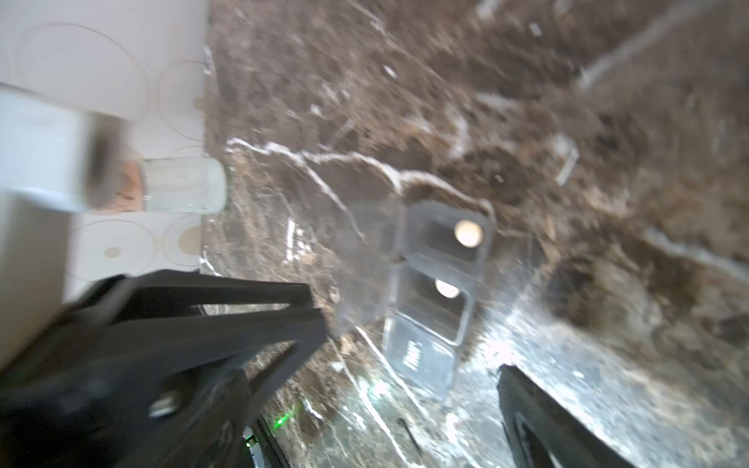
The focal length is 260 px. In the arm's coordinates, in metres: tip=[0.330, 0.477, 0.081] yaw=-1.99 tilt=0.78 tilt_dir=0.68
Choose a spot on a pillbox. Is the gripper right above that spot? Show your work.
Pillbox: pixel (438, 283)
Where the gripper would land: (444, 326)
Offset right in the image: about -0.007 m
Offset up in the image: about 0.018 m
Image right, in the arm's axes = (cos(yaw), sin(yaw)) = (cos(-1.99), sin(-1.99)) = (-0.407, -0.913)
Image up, in the arm's axes = (-sin(yaw), cos(yaw)) = (0.913, -0.407)
Move = offset right * image right + offset up * image up = -0.007 * (-0.407, -0.913) + 0.018 * (0.913, -0.407) = (0.019, -0.001) m
New position = tip + move = (0.330, 0.477) + (0.019, -0.001) = (0.349, 0.476) m
Length of the move = sqrt(0.019^2 + (-0.001)^2) = 0.019 m
Lined up (within 0.02 m)? 0.019 < 0.02, so yes
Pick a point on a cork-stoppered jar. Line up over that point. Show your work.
Cork-stoppered jar: pixel (178, 184)
Where the gripper would land: (444, 326)
Offset right in the image: about -0.291 m
Offset up in the image: about 0.069 m
Image right, in the arm's axes = (cos(yaw), sin(yaw)) = (cos(-1.99), sin(-1.99)) = (-0.407, -0.913)
Image up, in the arm's axes = (-sin(yaw), cos(yaw)) = (0.913, -0.407)
Move = offset right * image right + offset up * image up = -0.291 * (-0.407, -0.913) + 0.069 * (0.913, -0.407) = (0.181, 0.238) m
New position = tip + move = (0.330, 0.477) + (0.181, 0.238) = (0.511, 0.715) m
Length of the move = sqrt(0.181^2 + 0.238^2) = 0.299 m
Lined up already (within 0.02 m)? 0.299 >= 0.02, so no
